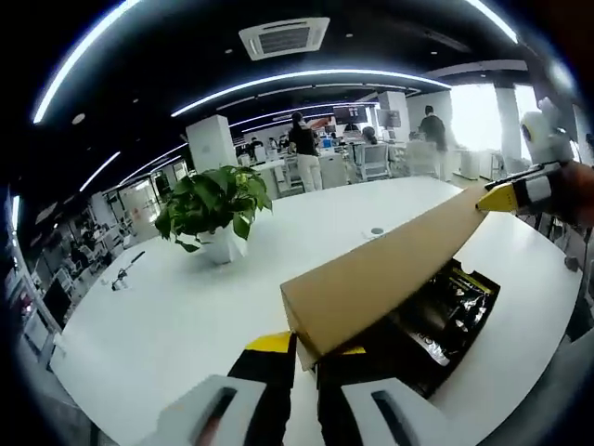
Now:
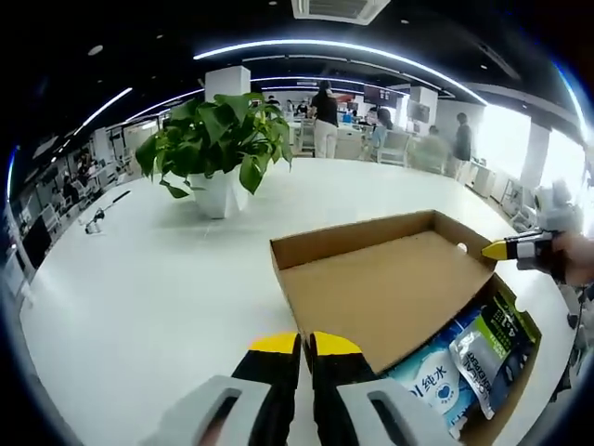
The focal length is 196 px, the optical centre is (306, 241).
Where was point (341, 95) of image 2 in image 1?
[316, 121]
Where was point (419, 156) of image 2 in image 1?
[401, 162]
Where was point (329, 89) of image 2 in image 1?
[302, 120]
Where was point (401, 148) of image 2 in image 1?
[382, 159]
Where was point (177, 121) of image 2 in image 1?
[179, 195]
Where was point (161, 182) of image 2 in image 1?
[175, 241]
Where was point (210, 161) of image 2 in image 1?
[212, 221]
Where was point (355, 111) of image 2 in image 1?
[334, 134]
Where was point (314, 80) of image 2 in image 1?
[288, 113]
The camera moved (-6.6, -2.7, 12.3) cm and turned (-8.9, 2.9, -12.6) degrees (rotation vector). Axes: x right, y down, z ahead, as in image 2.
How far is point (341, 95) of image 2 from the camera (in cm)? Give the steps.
Same point in image 1: (316, 121)
Lens distortion: too large to triangulate
Estimated depth ≈ 463.7 cm
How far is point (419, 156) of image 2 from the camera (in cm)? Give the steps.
Same point in image 1: (401, 162)
Lens distortion: too large to triangulate
Estimated depth ≈ 242.2 cm
